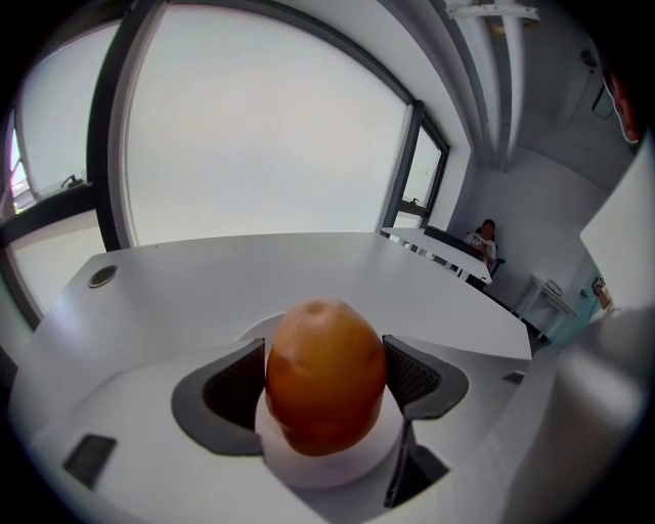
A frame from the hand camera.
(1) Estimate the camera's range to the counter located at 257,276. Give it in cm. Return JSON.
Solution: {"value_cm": 24.7}
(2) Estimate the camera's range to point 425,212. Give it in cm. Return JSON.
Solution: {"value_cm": 156.0}
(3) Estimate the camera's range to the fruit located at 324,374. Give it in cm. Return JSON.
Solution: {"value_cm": 7.1}
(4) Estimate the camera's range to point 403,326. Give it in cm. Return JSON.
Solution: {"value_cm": 20.9}
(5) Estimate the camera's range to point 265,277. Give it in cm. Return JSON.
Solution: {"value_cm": 25.0}
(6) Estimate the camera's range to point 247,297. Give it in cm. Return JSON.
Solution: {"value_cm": 20.4}
